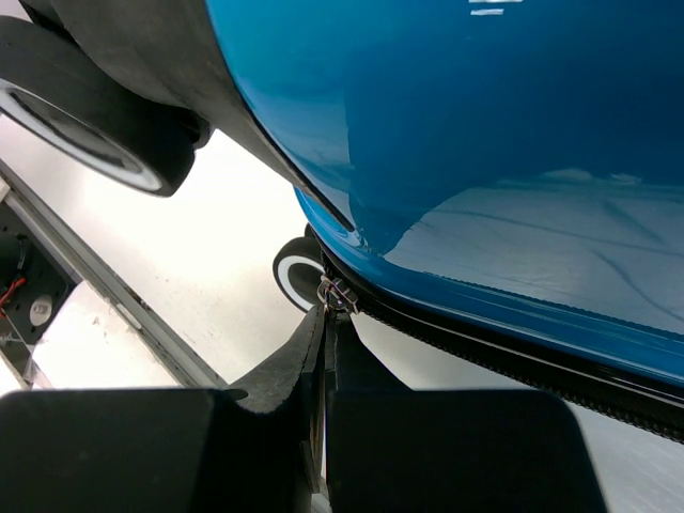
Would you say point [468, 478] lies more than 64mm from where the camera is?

nope

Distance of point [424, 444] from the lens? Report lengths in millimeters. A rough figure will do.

31

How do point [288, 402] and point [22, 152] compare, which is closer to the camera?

point [288, 402]

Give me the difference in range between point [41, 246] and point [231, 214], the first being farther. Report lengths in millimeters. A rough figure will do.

74

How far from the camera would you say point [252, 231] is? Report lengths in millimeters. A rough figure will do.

313

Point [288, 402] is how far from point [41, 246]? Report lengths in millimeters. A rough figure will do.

428

